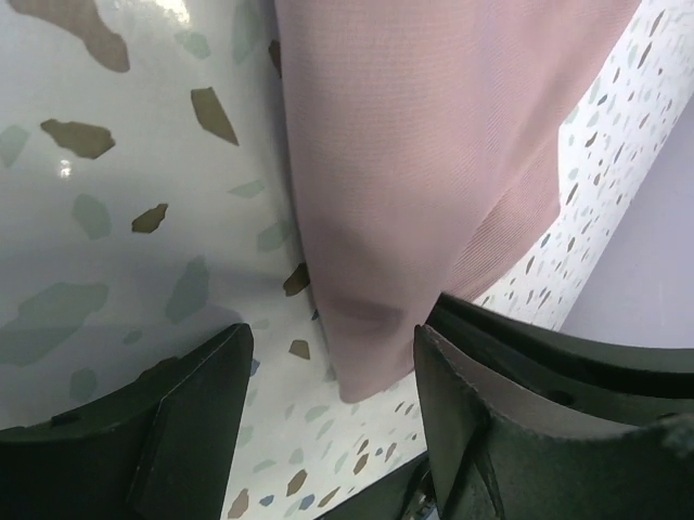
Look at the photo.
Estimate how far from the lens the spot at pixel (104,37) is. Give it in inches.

3.3

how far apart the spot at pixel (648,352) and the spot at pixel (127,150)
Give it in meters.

0.187

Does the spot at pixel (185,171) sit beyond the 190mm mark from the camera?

No

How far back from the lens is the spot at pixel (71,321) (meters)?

0.105

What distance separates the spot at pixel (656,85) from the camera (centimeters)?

40.3

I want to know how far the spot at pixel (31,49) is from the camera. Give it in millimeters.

77

